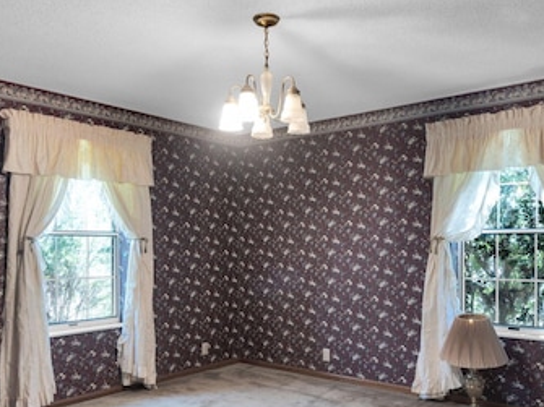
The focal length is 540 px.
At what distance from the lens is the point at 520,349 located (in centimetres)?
422

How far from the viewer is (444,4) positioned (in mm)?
2885

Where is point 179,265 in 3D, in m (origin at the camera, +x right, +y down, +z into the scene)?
(-0.95, 0.64, 5.53)

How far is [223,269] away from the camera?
5994mm

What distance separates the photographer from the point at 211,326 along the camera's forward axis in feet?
19.0

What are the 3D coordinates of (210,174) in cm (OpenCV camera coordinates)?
(-67, -30, 591)

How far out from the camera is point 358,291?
5178 millimetres

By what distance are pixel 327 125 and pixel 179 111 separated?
4.80ft

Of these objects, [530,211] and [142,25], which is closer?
[142,25]

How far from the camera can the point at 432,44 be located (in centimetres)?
347

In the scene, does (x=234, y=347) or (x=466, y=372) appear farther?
(x=234, y=347)

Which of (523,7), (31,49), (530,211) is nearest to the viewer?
(523,7)

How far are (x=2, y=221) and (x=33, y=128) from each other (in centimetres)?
77

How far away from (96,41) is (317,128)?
2.67 m

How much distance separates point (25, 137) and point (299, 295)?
2.98 metres

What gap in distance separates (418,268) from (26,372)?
3.34 metres

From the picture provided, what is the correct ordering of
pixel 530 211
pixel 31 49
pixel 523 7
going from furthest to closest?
1. pixel 530 211
2. pixel 31 49
3. pixel 523 7

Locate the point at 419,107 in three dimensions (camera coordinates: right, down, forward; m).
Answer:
(1.31, -0.84, 4.90)

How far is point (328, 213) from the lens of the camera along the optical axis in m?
5.45

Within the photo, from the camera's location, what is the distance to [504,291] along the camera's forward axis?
14.6 feet

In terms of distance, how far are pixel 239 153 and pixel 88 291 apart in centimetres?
229

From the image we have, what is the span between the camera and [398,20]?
3.07 metres

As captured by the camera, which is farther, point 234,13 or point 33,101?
point 33,101
